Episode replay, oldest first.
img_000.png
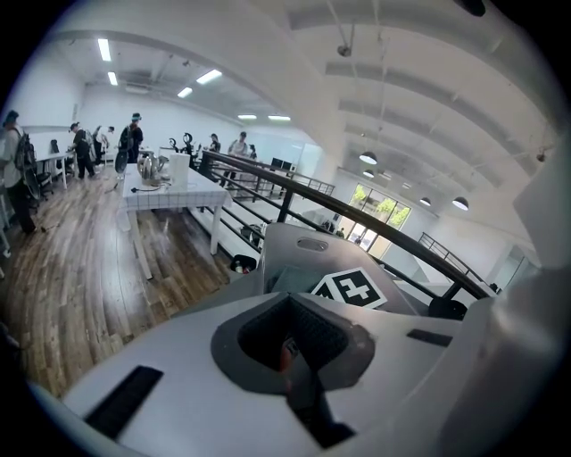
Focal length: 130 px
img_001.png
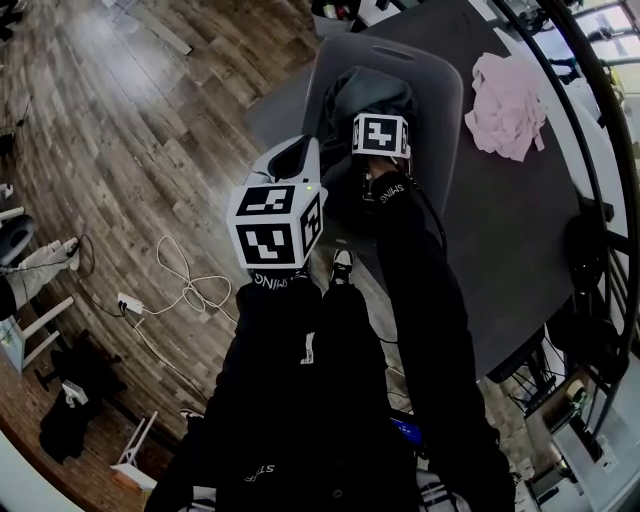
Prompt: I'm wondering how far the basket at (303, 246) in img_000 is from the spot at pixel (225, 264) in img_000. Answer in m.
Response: 1.28 metres

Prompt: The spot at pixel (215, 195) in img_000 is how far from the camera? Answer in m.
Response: 1.03 metres

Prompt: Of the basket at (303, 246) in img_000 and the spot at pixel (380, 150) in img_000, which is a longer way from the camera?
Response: the spot at pixel (380, 150) in img_000

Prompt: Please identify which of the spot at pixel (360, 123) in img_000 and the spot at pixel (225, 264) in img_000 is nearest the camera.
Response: the spot at pixel (225, 264) in img_000

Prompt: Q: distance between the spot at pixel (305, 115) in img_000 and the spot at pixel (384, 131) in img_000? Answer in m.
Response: 2.94 metres

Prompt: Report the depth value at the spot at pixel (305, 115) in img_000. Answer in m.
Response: 2.60 metres

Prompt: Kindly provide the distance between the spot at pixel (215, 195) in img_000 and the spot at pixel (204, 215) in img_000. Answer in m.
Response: 1.05 metres

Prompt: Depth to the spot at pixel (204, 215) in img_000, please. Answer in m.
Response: 1.84 metres

